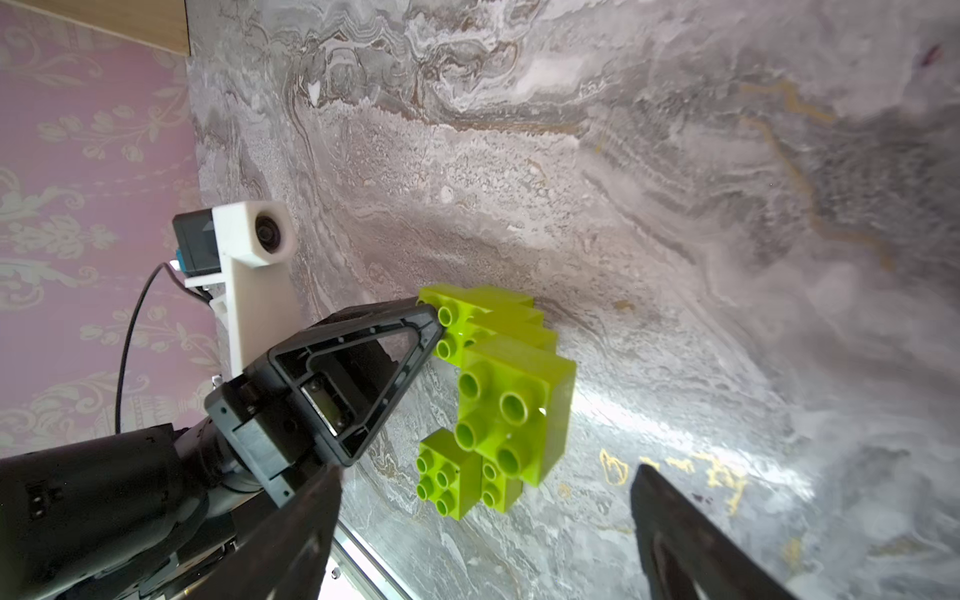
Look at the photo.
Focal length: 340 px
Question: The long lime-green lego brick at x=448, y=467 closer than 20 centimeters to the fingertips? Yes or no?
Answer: Yes

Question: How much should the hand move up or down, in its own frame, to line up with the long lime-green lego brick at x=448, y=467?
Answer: Down by 7.0 centimeters

